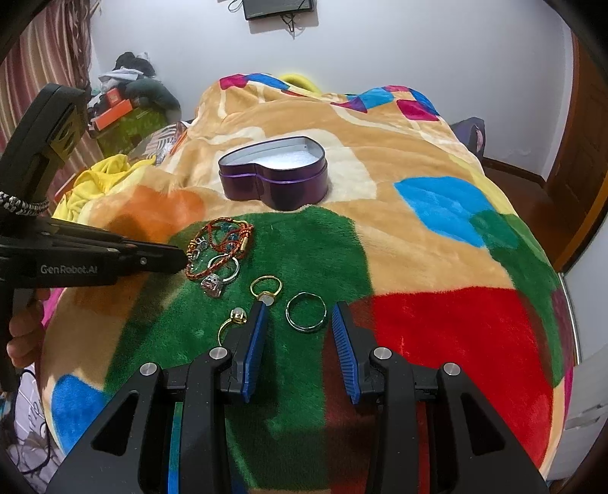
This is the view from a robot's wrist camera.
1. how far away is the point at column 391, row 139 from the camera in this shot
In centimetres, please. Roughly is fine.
27 cm.
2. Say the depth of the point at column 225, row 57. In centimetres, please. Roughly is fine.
108 cm.
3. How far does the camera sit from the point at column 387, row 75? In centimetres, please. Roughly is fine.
102 cm.
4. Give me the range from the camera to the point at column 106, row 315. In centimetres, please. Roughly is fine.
11 cm.
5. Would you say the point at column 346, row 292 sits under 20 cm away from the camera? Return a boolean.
True
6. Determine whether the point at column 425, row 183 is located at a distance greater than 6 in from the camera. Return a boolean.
True
